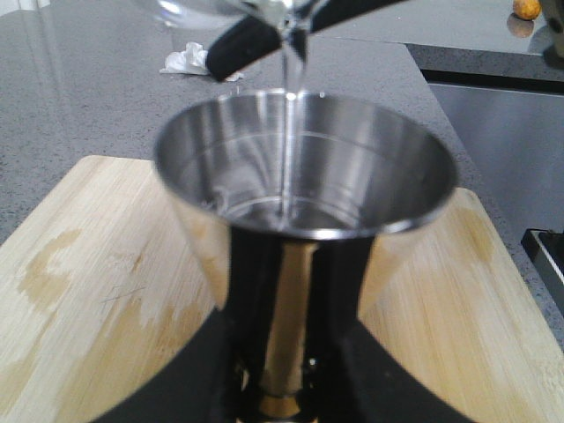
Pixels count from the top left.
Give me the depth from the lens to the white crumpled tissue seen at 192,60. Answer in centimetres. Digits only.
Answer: 49.2
